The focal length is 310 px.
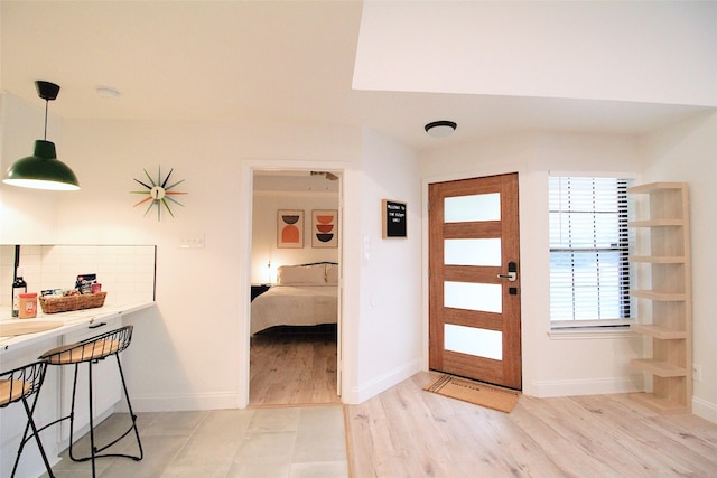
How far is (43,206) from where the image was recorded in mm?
2289

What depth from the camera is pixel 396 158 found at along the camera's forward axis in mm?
3045

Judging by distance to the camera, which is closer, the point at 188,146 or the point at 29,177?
the point at 29,177

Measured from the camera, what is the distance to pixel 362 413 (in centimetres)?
244

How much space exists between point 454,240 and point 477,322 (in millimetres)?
854

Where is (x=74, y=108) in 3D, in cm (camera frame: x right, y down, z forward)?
(-212, -98, 229)

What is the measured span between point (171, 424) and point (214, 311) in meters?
0.84

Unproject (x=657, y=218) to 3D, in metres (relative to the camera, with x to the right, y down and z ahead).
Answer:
(2.60, -0.18, 2.67)

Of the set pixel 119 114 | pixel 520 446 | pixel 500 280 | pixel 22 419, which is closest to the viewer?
pixel 22 419

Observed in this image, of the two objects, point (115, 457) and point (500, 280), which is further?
point (500, 280)

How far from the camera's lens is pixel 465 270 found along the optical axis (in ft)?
10.2

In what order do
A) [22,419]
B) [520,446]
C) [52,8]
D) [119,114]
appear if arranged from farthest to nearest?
[119,114] > [520,446] > [22,419] > [52,8]

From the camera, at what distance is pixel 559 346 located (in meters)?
2.76

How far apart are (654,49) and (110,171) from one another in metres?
4.41

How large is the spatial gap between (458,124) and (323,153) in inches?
48.0

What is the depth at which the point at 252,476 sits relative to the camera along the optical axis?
69.5 inches

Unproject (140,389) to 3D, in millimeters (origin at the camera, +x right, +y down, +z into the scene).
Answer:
(-1746, 1203, 2453)

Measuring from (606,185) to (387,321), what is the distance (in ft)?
8.11

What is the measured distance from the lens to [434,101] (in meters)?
2.28

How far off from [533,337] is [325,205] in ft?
14.3

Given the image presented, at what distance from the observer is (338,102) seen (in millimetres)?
2258

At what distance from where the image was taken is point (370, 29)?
2.14 m

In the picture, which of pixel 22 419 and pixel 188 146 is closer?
pixel 22 419
